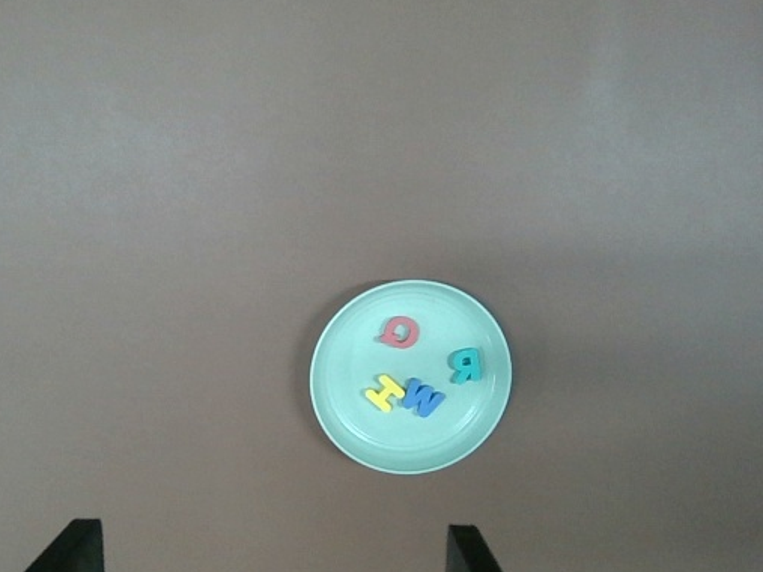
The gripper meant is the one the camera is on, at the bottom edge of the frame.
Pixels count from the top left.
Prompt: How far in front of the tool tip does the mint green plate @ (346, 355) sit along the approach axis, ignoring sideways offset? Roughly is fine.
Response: 43 cm

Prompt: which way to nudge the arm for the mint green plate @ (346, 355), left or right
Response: Right

